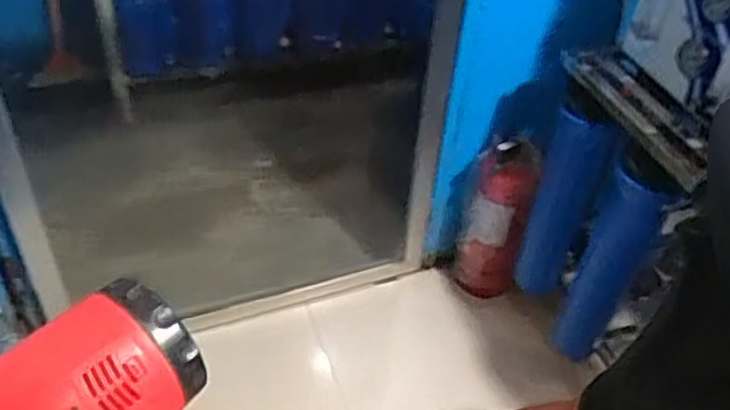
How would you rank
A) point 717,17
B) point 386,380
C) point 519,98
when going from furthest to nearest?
point 386,380 → point 519,98 → point 717,17

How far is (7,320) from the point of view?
4.580ft

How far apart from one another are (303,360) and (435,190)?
56.2cm

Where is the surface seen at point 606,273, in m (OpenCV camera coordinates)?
(0.492, 0.140, 1.449)

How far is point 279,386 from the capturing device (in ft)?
6.039

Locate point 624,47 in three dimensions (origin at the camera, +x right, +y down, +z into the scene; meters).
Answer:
(0.494, -0.300, 1.353)

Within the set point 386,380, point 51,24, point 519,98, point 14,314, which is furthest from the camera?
point 386,380

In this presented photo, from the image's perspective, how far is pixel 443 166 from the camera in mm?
1705

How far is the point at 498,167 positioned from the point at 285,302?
0.613 meters

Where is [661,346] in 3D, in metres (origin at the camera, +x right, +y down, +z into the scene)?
(0.132, 0.063, 0.317)

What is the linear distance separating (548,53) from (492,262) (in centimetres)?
54.8

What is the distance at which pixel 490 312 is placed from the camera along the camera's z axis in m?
1.875

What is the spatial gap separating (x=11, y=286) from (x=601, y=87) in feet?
4.085

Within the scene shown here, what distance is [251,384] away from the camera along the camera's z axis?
70.59 inches

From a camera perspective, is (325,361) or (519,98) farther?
(325,361)

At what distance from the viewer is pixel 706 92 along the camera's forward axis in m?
1.186

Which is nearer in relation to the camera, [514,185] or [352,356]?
[514,185]

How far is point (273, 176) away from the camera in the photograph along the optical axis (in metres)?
2.229

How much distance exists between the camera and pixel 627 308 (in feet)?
5.679

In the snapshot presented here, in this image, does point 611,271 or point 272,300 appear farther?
point 272,300

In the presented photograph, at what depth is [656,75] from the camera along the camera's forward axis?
129.3cm

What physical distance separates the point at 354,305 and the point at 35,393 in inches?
62.35

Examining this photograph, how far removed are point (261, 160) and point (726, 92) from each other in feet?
4.747
